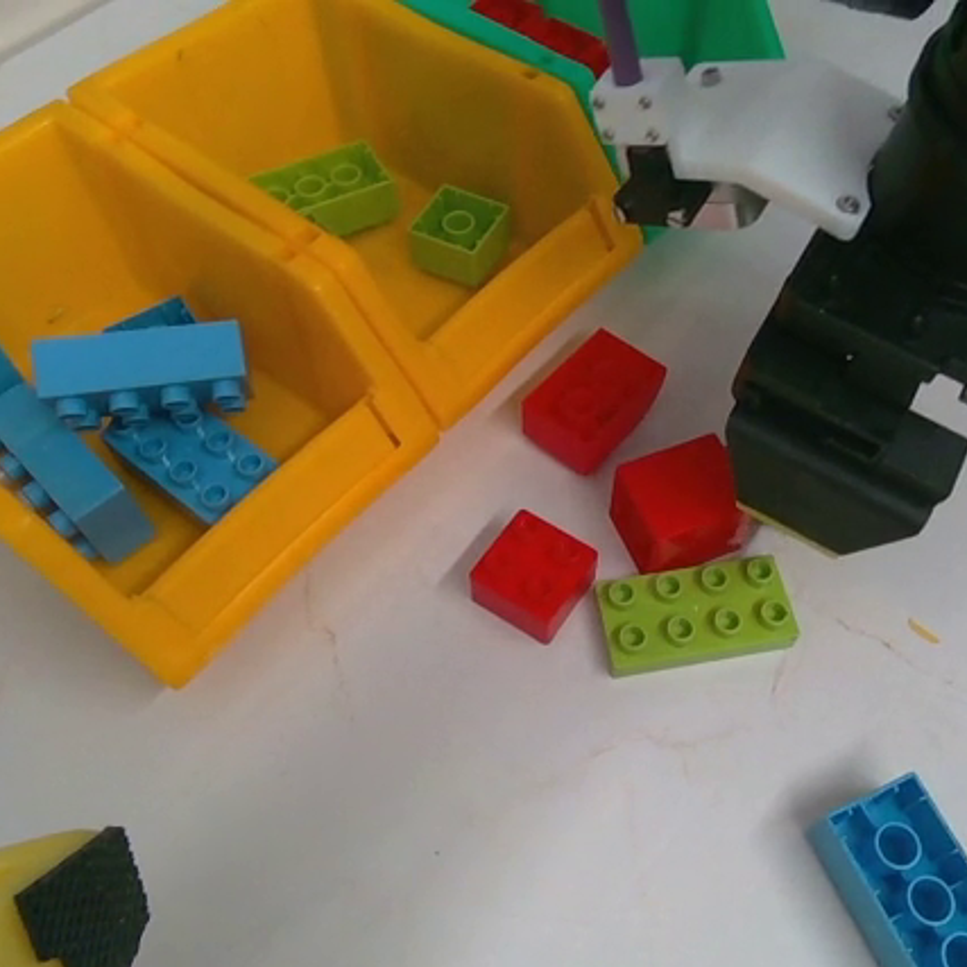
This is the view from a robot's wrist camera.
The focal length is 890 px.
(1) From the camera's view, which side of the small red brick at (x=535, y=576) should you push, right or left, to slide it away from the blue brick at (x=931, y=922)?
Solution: right
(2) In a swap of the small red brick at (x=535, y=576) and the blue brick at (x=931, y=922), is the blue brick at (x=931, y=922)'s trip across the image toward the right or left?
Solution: left
